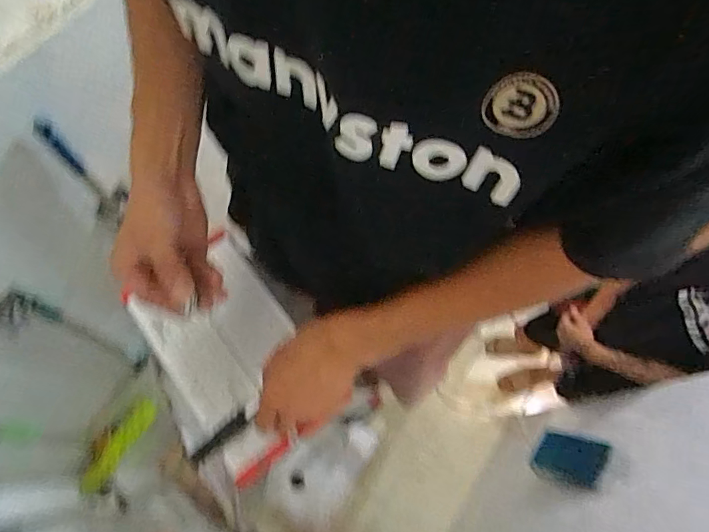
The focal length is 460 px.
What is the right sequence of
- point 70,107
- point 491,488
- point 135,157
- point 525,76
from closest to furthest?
point 525,76, point 135,157, point 70,107, point 491,488

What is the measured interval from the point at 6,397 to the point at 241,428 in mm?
642

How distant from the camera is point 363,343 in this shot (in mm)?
433

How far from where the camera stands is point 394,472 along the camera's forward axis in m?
1.928

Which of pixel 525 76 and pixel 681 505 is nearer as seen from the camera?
pixel 525 76

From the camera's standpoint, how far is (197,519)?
5.282 ft

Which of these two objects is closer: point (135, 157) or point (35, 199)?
point (135, 157)

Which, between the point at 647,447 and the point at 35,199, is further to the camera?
the point at 647,447

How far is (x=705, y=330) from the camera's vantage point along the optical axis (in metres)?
0.995

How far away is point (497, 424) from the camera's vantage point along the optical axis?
1.902 meters

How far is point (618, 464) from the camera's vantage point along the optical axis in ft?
3.577

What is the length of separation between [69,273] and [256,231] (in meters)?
0.515

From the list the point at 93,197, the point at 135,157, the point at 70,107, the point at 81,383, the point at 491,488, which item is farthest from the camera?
the point at 491,488

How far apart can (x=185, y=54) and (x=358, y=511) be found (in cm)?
186.7

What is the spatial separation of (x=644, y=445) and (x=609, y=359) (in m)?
0.235

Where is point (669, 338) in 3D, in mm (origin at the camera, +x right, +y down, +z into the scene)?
(732, 169, 1098)

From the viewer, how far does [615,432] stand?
44.78 inches

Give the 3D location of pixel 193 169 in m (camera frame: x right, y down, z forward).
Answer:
(-0.159, -0.095, 0.441)

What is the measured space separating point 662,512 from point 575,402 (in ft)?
1.410

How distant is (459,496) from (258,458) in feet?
5.156

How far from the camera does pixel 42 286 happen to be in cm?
80.3

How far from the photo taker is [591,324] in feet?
4.080

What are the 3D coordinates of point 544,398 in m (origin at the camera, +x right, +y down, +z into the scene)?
(0.745, 0.521, 1.840)
